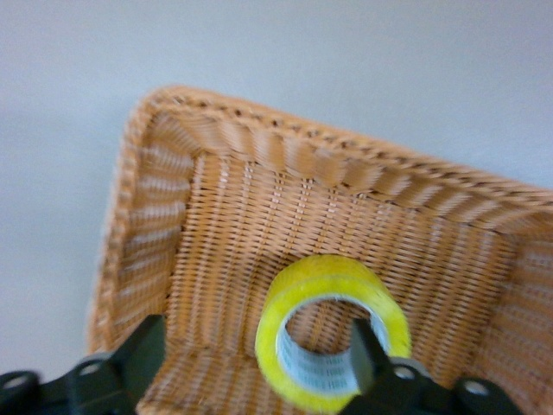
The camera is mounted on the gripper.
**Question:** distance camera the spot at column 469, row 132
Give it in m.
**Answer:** 0.27 metres

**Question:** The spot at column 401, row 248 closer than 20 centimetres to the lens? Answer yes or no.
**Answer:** No

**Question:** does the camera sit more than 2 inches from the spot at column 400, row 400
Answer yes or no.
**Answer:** Yes

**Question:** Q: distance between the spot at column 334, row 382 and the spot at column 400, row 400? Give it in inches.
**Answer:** 8 inches

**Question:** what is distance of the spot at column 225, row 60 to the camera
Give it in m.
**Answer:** 0.27 metres

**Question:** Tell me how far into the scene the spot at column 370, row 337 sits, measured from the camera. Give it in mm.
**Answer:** 131 millimetres

